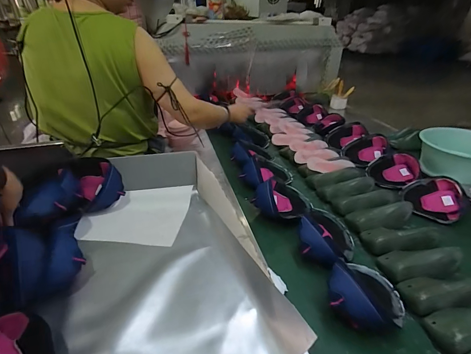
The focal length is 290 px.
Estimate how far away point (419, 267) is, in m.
0.694
